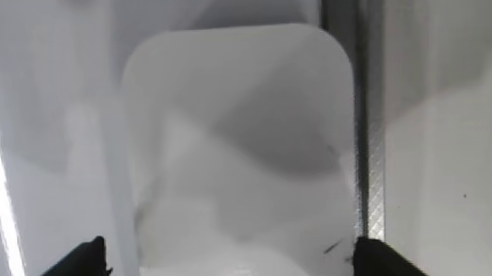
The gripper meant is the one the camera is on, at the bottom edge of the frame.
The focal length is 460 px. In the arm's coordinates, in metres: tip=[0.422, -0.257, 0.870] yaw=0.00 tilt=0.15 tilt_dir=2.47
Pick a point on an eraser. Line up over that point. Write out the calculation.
Eraser: at (244, 219)
Spot straight below the gripper: (231, 246)
Gap right in the picture ≈ 0.004 m
Gap up in the picture ≈ 0.009 m
Picture right, in the arm's axes = (cos(yaw), sin(yaw)) = (cos(0.00), sin(0.00)) = (1.000, 0.000)
Picture up, in the arm's axes = (-sin(yaw), cos(yaw)) = (0.000, 1.000)
Move = gap right · picture right + gap up · picture up = 0.004 · (1.000, 0.000) + 0.009 · (0.000, 1.000) = (0.004, 0.009) m
Goal = tip + move = (0.422, -0.257) + (0.004, 0.009) = (0.426, -0.248) m
Length of the move = √(0.004² + 0.009²) = 0.010 m
Lined up before moving (within 0.02 m)? 0.010 < 0.02, so yes
